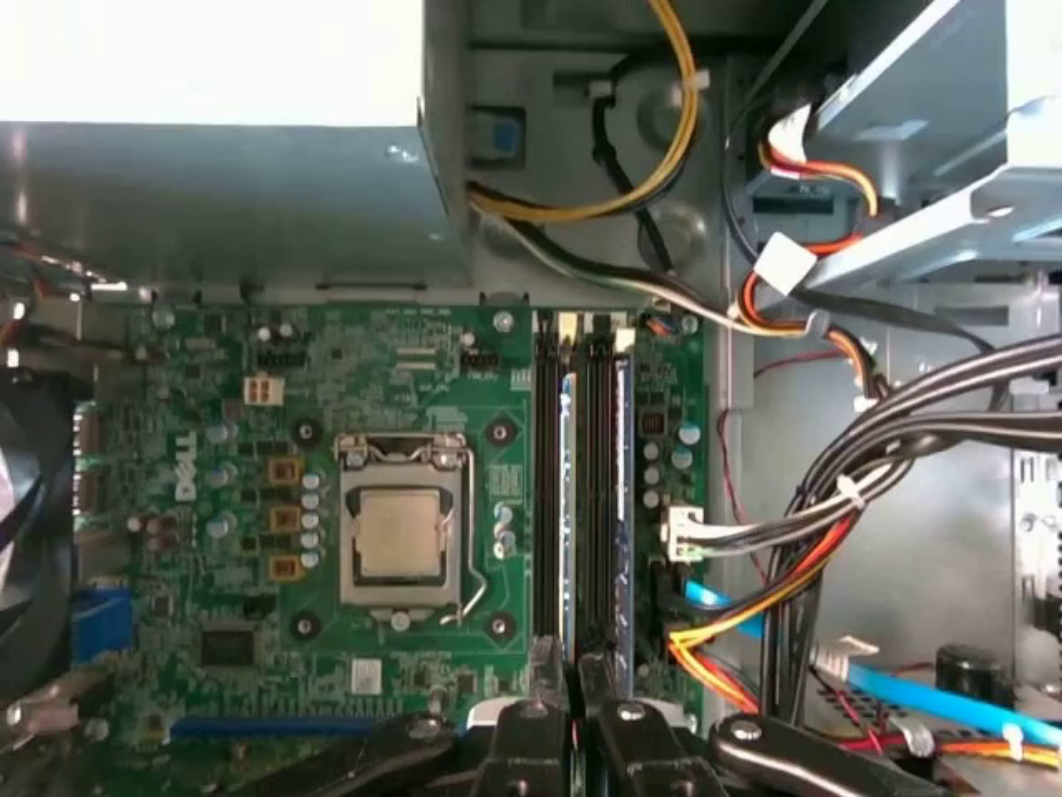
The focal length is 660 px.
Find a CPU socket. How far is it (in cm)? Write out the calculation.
Position in the image: (404, 482)
Edges: (404, 434), (404, 608)
Apparent size = 608 - 434 = 174 px
Real size ~ 6.7 cm
Depth = focal length * real size / apparent size = 660 * 6.7 / 174 = 25.4 cm
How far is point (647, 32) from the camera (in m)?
0.257
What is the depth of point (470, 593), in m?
0.255
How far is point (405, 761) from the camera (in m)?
0.097
